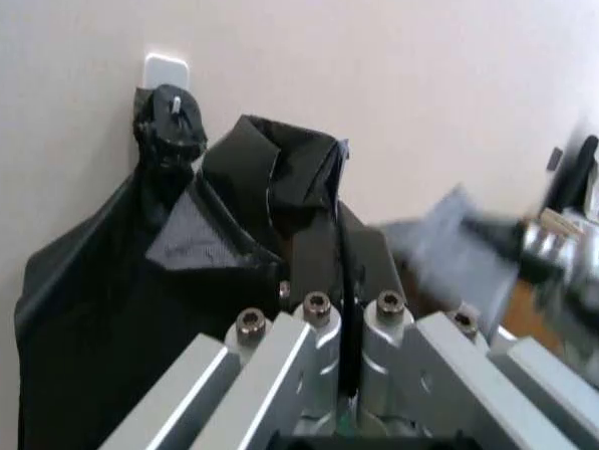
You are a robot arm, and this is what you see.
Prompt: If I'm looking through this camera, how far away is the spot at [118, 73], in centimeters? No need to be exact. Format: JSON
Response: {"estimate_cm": 35}

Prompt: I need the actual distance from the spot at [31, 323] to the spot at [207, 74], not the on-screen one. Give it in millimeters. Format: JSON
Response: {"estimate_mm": 276}

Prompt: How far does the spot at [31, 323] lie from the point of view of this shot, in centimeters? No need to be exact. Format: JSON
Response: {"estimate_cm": 32}

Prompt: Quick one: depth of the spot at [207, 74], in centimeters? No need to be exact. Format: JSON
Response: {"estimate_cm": 41}

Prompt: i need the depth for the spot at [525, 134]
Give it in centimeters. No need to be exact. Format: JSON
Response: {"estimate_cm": 129}

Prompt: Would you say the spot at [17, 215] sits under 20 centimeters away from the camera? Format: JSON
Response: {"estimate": false}

